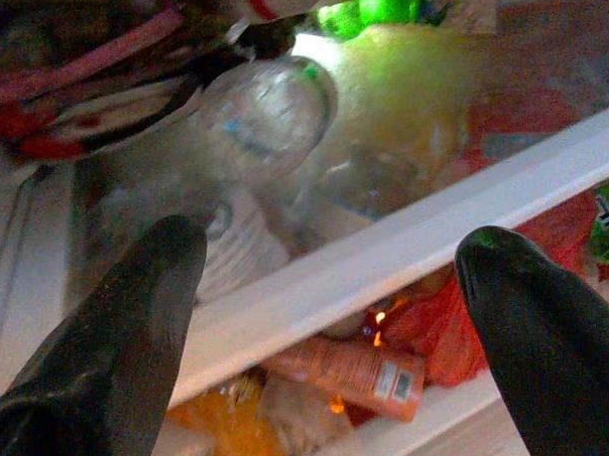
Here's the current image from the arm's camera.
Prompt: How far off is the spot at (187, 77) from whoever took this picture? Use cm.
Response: approximately 33.1 centimeters

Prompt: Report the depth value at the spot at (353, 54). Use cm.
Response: approximately 40.7 centimeters

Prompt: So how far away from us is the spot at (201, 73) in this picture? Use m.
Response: approximately 0.335 meters

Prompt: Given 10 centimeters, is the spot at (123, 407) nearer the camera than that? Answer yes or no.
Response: yes

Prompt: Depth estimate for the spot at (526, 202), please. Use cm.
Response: approximately 18.5 centimeters

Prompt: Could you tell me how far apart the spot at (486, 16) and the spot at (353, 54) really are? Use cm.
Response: approximately 12.2 centimeters

